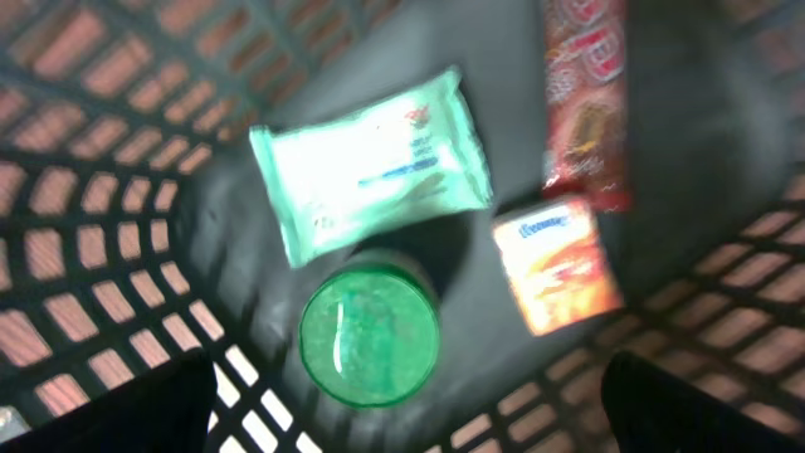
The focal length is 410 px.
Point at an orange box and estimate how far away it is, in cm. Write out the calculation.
Position in the image: (557, 267)
Opposite edges: (537, 210), (578, 321)
Span in pixels = sqrt((578 - 537)**2 + (321 - 210)**2) = 118 px
Real span ~ 6.8 cm
Distance = focal length * real span / span in pixels = 410 * 6.8 / 118 = 23.6 cm
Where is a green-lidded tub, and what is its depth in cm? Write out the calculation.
Position in the image: (369, 340)
Opposite edges: (332, 276), (413, 393)
Span in pixels = sqrt((413 - 332)**2 + (393 - 276)**2) = 142 px
Real span ~ 6.2 cm
Distance = focal length * real span / span in pixels = 410 * 6.2 / 142 = 17.9 cm
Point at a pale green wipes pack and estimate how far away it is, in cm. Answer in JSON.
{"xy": [371, 164], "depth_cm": 23.8}
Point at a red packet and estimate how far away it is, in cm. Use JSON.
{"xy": [585, 93], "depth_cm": 24.1}
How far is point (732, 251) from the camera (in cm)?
24.1
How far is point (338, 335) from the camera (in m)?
0.178
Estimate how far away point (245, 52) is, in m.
0.189
